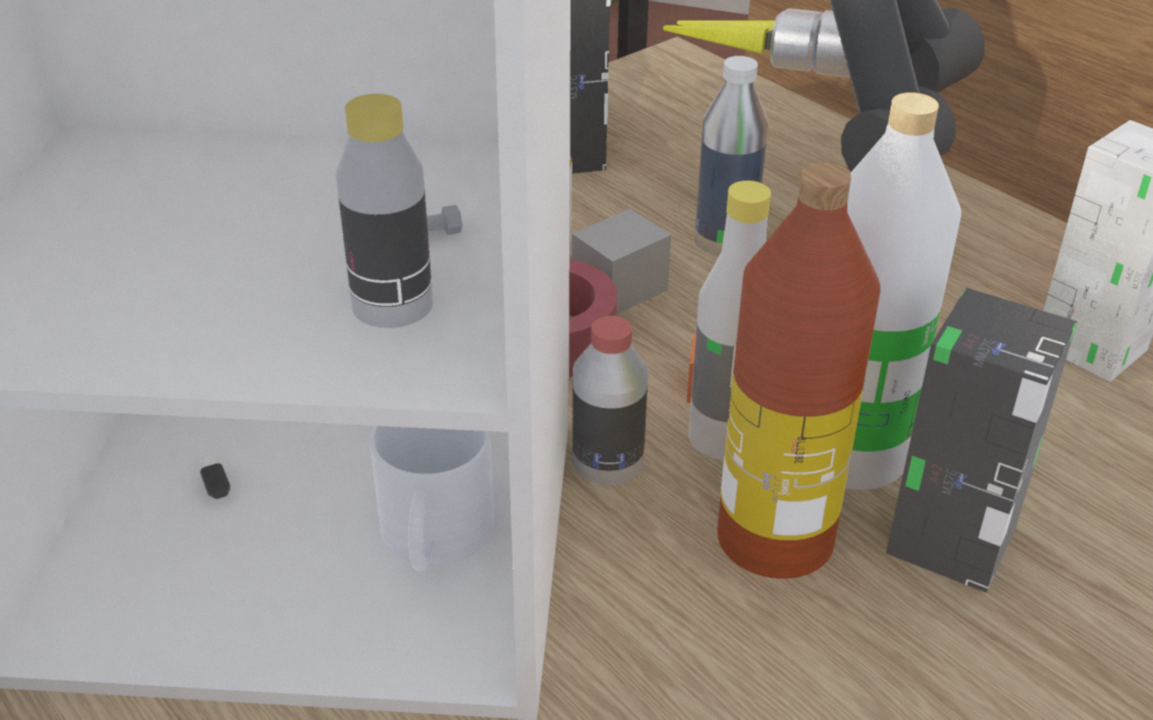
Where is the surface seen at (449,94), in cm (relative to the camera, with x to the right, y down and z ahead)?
(-8.8, -18.3, 91.8)

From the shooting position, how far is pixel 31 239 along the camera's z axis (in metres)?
0.839

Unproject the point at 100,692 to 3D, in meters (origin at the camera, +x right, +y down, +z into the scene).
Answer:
(-0.315, 0.220, 0.884)

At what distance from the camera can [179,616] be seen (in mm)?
922

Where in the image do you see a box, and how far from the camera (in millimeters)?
(977, 436), 888 millimeters

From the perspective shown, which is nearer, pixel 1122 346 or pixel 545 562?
pixel 545 562

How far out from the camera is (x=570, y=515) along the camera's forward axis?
101.9 centimetres

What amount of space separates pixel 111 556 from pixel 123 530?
26mm

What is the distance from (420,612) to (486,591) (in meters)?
0.049

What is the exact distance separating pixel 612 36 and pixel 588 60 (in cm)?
262.9

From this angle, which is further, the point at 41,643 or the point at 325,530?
the point at 325,530

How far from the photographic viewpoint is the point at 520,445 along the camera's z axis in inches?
28.44

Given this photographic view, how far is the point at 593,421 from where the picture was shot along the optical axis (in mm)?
1009

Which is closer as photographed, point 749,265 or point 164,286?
point 164,286

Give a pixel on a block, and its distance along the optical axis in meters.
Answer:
(627,256), 1.190 meters

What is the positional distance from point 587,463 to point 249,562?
26.4cm

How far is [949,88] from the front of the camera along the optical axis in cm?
157.3

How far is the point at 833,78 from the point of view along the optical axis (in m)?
1.707

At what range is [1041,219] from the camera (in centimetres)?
135.5
